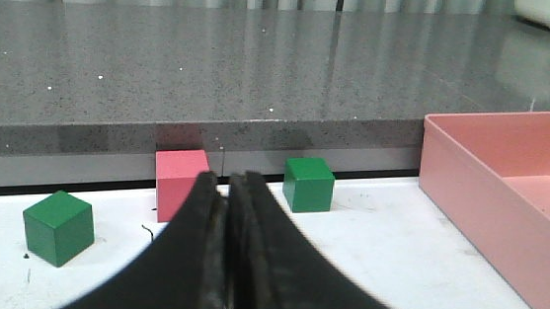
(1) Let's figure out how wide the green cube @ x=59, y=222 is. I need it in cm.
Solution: The green cube @ x=59, y=222 is roughly 7 cm across.
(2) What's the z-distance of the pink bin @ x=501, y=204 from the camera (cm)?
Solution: From the viewpoint of this photo, the pink bin @ x=501, y=204 is 50 cm away.
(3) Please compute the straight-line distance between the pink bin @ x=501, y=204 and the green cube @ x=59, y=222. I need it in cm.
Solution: The distance separating the pink bin @ x=501, y=204 and the green cube @ x=59, y=222 is roughly 44 cm.
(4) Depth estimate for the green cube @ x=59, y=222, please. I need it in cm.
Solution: The z-distance from the camera to the green cube @ x=59, y=222 is 47 cm.
